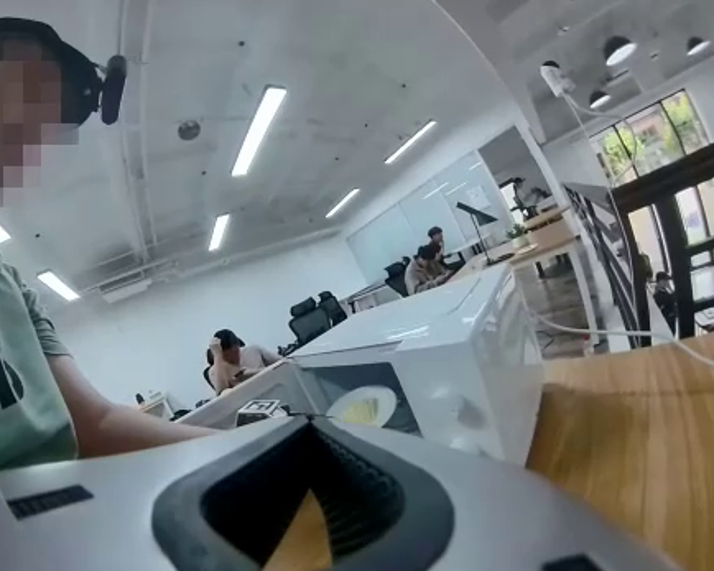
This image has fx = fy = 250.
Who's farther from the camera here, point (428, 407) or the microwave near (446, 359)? Point (428, 407).
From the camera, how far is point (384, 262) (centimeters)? 625.8 cm.
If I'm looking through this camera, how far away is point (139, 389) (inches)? 130.0 in.
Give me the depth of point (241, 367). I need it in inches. 64.9 in.
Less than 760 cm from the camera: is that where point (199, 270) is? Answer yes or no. Yes.
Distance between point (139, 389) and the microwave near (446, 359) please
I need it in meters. 5.415 m.
